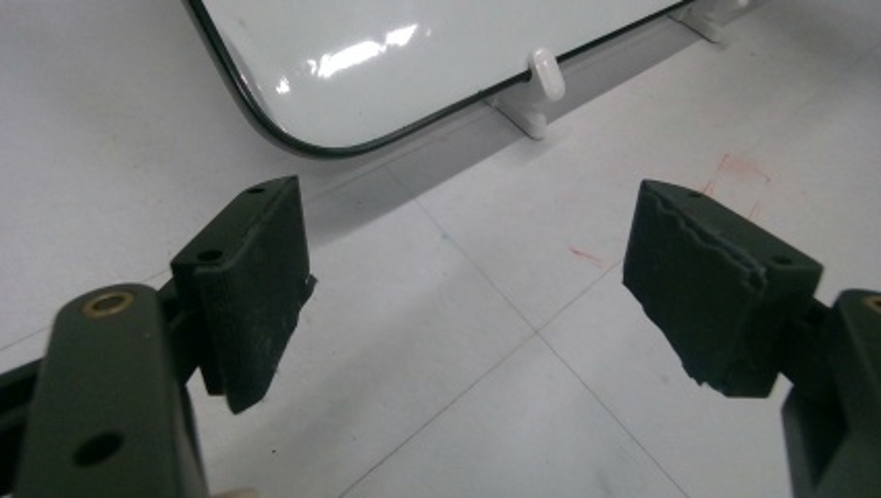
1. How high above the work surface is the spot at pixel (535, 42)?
Around 3.8 cm.
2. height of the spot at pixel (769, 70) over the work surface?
Around 0.0 cm.
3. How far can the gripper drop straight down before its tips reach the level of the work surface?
Around 5.8 cm.
